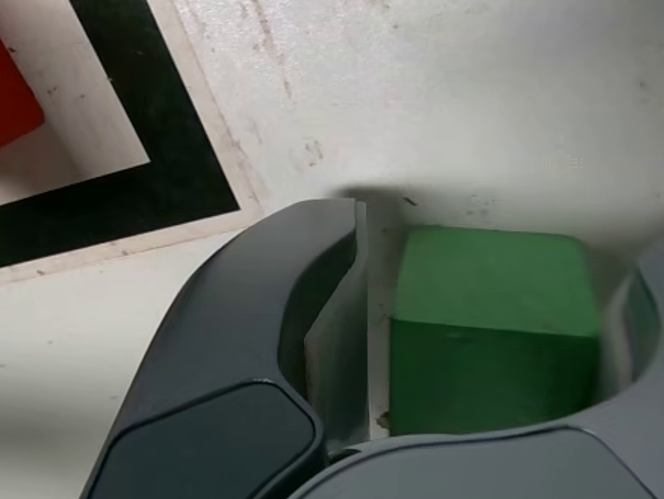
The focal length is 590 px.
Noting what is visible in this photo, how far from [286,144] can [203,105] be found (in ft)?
0.072

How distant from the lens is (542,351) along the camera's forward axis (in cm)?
10.7

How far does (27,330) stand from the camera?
196 millimetres

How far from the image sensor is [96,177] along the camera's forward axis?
0.528 feet

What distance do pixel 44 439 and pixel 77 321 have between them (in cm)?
6.9

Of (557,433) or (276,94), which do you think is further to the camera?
(276,94)

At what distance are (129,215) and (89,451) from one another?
0.368 ft

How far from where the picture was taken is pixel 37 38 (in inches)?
5.70

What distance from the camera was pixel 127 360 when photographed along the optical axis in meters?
0.195

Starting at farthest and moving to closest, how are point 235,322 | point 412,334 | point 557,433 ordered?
point 412,334, point 235,322, point 557,433

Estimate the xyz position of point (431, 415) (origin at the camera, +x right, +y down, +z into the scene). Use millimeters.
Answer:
(20, 34, 118)

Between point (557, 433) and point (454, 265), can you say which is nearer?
point (557, 433)

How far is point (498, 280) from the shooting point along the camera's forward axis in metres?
0.122

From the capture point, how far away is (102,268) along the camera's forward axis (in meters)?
0.177

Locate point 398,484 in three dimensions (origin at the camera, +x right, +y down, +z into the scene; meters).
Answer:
(0.007, 0.024, 0.059)

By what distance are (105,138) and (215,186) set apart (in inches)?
1.21

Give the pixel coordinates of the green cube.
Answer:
[495, 316]

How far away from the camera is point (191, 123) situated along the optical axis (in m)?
0.148
